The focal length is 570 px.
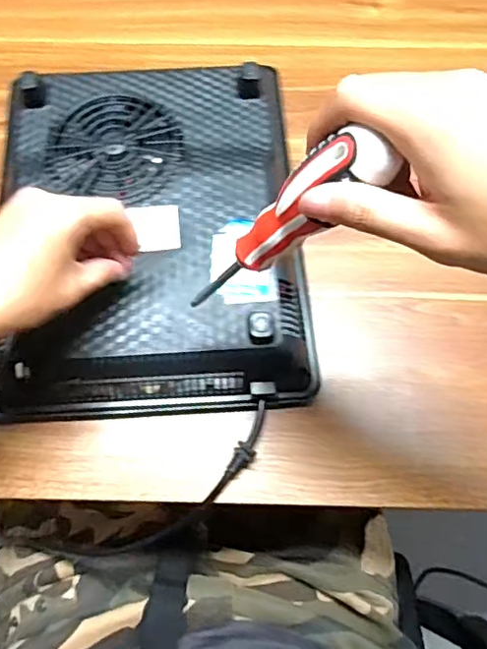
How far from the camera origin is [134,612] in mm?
561

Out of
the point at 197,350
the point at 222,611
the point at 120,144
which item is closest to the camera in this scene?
the point at 197,350

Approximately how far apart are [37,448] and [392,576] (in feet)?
1.337

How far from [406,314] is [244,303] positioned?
14.9 centimetres

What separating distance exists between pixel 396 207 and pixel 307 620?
475 mm

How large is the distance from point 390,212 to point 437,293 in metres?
0.288

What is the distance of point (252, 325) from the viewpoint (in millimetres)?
439

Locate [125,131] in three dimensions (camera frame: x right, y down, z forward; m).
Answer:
(-0.106, -0.173, 0.498)

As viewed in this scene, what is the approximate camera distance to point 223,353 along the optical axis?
0.444 metres

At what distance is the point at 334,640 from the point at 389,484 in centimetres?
20.3

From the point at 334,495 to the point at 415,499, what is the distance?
0.212ft

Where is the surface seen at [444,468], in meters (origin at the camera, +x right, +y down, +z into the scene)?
(0.157, 0.112, 0.472)

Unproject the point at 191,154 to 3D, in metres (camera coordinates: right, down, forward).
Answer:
(-0.046, -0.151, 0.499)

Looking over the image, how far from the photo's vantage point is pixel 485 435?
0.477 meters

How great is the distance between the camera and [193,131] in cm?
51.3

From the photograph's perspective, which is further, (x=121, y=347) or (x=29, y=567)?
(x=29, y=567)

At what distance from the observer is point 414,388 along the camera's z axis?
19.46 inches

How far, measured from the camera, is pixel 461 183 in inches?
8.69

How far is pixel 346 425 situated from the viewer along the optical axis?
503mm

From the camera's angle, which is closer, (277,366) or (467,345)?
(277,366)

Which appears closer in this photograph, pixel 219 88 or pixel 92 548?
pixel 219 88

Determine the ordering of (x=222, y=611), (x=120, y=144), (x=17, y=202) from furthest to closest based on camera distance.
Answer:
(x=222, y=611), (x=120, y=144), (x=17, y=202)

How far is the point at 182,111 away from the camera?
20.41 inches
